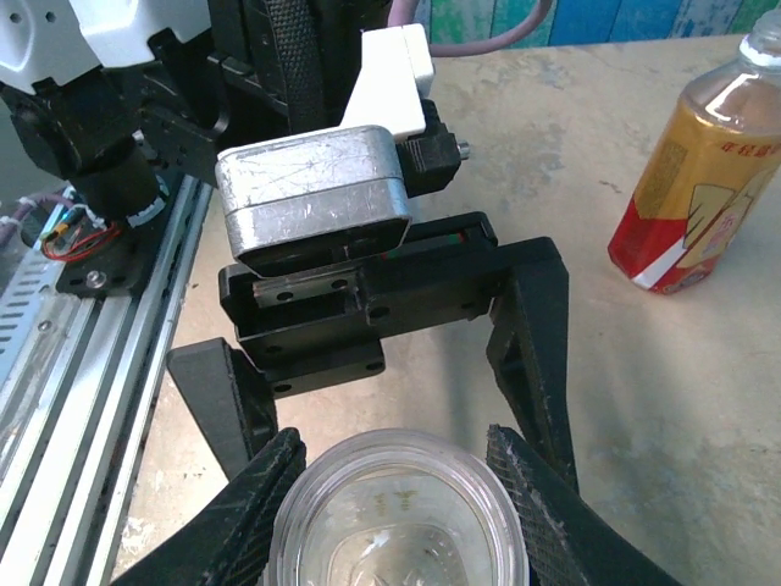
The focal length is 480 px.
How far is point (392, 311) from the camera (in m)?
0.173
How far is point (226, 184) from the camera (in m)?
0.103
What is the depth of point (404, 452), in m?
0.080
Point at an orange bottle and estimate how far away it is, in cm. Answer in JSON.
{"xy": [691, 184], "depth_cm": 28.4}
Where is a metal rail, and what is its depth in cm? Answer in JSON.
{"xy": [86, 366], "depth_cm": 34.7}
